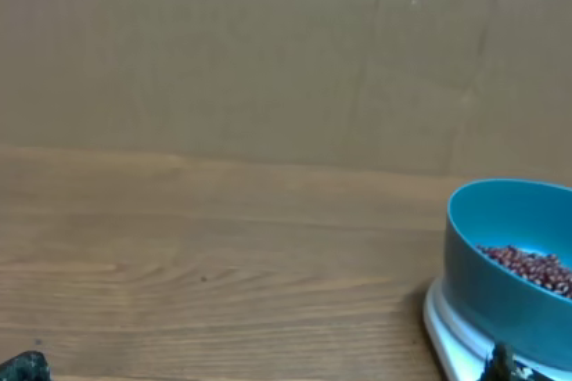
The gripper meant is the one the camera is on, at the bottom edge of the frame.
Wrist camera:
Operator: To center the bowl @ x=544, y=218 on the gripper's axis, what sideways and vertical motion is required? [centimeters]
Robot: right: 22.5 centimeters, down: 9.2 centimeters
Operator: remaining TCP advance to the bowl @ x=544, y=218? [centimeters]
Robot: 26.6 centimeters
